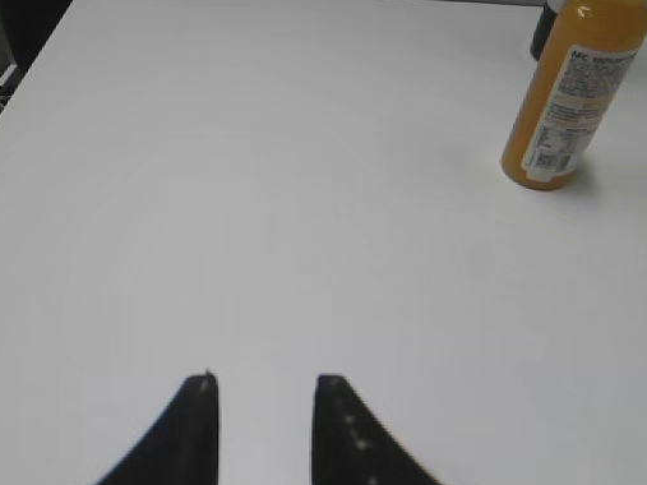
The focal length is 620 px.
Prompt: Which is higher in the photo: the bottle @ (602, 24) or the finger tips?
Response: The bottle @ (602, 24).

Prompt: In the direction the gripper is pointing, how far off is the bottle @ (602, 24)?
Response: 30.9 cm.

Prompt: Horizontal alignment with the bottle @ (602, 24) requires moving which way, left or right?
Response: Right.

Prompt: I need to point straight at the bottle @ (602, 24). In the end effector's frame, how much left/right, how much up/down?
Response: 20.8 cm right, then 7.0 cm up.

